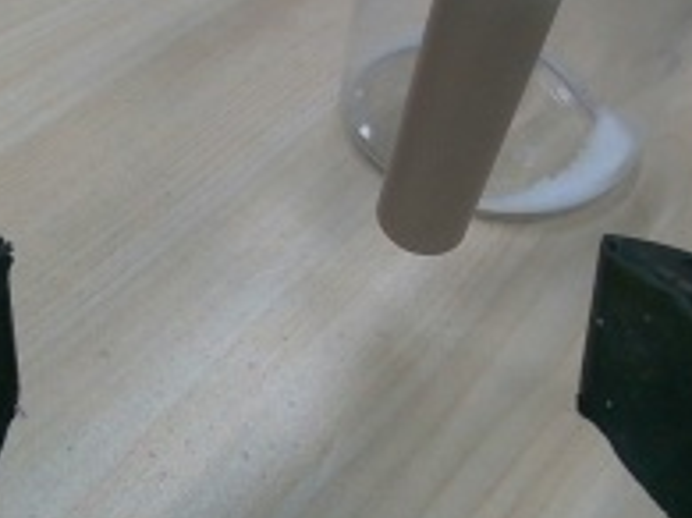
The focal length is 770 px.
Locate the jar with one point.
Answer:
[555, 62]

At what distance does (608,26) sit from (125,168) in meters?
0.113

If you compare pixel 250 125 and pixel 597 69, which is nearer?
pixel 597 69

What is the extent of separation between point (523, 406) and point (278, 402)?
0.166ft

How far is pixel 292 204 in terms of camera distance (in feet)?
0.623

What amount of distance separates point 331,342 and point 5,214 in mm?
83

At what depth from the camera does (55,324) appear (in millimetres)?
159

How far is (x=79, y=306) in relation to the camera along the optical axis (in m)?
0.163

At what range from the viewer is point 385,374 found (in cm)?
16.5

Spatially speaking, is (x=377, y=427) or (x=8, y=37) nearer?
(x=377, y=427)

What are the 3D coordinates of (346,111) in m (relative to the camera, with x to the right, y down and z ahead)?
(-0.001, -0.039, 0.205)

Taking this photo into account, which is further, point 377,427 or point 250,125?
point 250,125

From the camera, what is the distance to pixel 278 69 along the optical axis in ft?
0.721

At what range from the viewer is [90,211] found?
0.179 metres

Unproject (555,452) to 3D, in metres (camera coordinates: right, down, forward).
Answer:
(0.041, 0.038, 0.161)

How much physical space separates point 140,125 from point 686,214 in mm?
142

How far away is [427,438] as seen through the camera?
0.158 meters

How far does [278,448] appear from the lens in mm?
151
